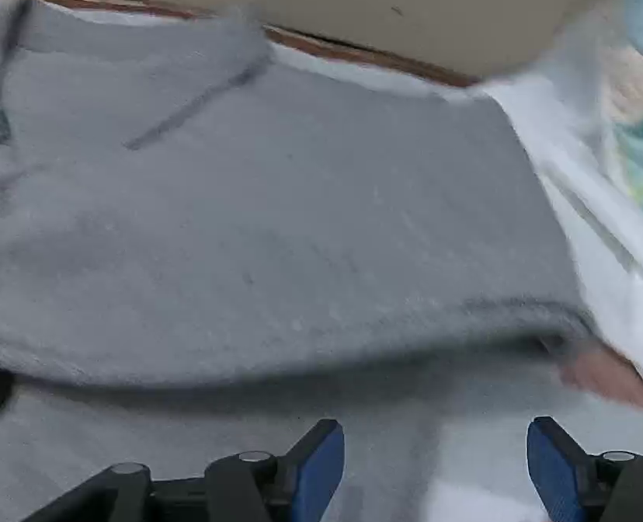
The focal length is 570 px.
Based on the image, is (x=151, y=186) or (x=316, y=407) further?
(x=151, y=186)

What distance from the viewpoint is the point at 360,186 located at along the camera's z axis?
27.9cm

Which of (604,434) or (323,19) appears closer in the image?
(604,434)

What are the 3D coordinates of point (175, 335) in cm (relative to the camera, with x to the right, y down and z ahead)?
(-5.6, 2.7, 21.6)

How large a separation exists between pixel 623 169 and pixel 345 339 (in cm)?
23.1

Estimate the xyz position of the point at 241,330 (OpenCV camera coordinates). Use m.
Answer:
(-0.030, 0.025, 0.217)

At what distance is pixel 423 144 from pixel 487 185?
47mm

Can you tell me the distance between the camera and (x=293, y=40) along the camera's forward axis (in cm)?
44.0

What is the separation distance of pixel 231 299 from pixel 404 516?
0.344ft

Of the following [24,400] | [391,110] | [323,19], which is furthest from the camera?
[323,19]

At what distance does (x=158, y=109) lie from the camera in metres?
0.319

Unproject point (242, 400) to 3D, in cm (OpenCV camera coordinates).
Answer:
(-3.0, 5.1, 21.4)

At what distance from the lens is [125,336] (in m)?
0.215

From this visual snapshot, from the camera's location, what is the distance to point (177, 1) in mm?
470

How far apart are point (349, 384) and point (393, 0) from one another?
0.984ft

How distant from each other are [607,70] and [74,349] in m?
0.335

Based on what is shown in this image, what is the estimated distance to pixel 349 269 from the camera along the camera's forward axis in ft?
0.783

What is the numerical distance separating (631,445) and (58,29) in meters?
0.468

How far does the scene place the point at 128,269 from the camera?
23.7 cm

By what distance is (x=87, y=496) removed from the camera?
0.081m

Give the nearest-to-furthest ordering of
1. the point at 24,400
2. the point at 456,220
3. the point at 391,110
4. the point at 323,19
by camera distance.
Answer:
the point at 24,400, the point at 456,220, the point at 391,110, the point at 323,19

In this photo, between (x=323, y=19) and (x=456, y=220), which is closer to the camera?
(x=456, y=220)

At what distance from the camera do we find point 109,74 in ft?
1.142
